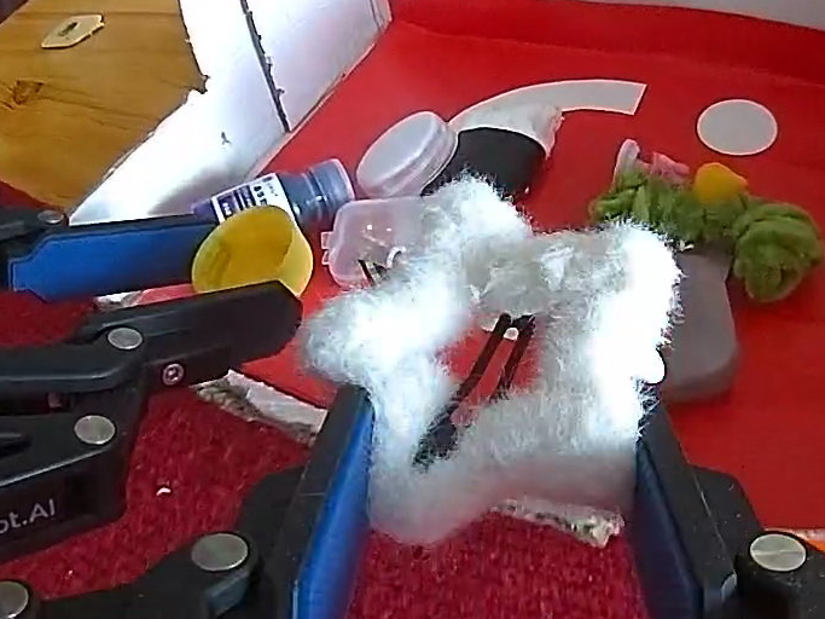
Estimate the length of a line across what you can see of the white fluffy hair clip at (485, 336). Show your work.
Physical size ≈ 5.8 cm
Edges: (433, 541), (518, 212)
Size in pixels = √((518 − 433)² + (541 − 212)²) = 340 px
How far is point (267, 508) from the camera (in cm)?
8.6
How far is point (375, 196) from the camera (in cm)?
26.7
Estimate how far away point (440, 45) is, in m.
0.353
